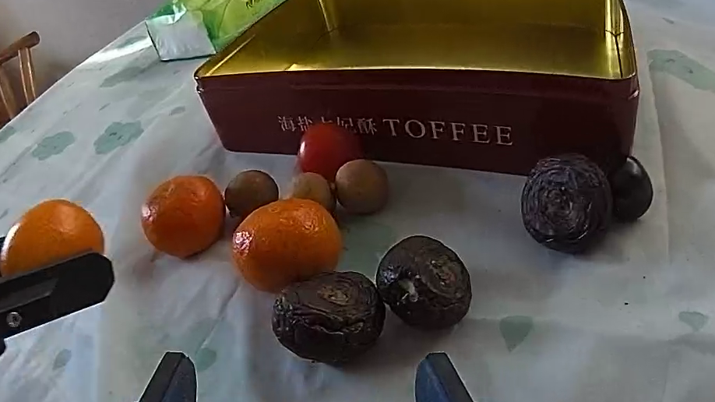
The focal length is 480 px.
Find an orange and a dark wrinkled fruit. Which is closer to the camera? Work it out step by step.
Orange: pixel (291, 239), depth: about 17.5 cm
Dark wrinkled fruit: pixel (421, 277), depth: about 15.0 cm
Comparison: 15.0 < 17.5
Answer: dark wrinkled fruit
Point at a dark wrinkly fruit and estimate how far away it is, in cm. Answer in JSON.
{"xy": [568, 204], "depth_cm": 15.5}
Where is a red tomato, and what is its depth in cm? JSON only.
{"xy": [326, 147], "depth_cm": 22.0}
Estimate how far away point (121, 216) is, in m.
0.275
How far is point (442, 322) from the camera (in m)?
0.151
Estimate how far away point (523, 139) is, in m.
0.188
